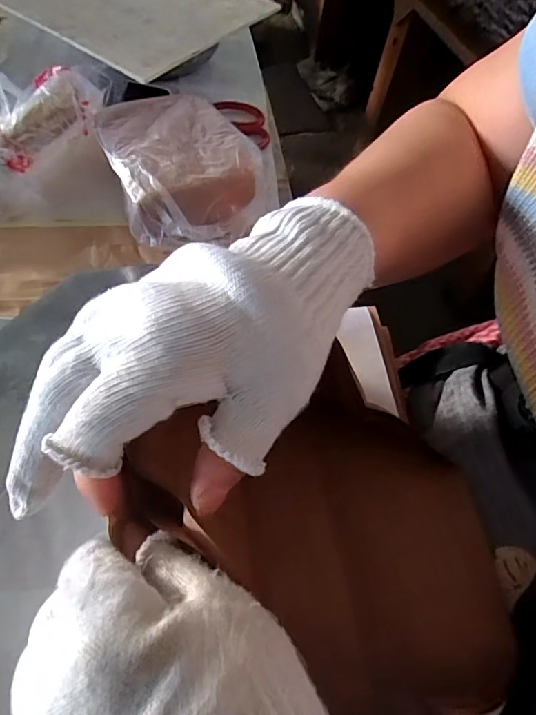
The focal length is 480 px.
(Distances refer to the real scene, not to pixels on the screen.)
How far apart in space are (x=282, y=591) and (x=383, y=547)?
6.6 cm

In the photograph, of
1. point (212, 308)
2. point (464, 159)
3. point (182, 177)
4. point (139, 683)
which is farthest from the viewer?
point (182, 177)

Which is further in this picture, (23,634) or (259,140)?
(259,140)

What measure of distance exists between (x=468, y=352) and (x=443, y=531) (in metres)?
0.127

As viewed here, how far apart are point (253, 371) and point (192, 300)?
34 millimetres

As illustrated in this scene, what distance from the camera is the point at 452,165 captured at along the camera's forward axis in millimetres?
274

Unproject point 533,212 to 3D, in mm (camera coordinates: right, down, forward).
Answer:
(130, -73, 254)

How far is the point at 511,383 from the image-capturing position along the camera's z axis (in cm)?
30.9

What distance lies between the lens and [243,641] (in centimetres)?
14.9

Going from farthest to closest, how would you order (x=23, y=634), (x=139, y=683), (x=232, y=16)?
1. (x=232, y=16)
2. (x=23, y=634)
3. (x=139, y=683)

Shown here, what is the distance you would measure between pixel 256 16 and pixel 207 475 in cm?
58.0

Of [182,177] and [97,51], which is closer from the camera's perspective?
[182,177]

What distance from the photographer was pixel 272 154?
1.771 ft

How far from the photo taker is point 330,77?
198.0cm

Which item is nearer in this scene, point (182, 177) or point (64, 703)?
point (64, 703)

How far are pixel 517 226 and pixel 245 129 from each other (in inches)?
15.23

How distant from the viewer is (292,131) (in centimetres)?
179.0

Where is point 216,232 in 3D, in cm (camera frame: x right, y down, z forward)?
(-4.9, -11.5, 43.4)

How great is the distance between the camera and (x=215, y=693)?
0.134 metres

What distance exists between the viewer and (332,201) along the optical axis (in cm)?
21.1

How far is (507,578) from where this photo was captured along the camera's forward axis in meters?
0.275

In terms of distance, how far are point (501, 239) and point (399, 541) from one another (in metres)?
0.185

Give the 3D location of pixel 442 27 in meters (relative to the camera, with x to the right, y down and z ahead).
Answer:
(0.404, -0.786, 1.175)
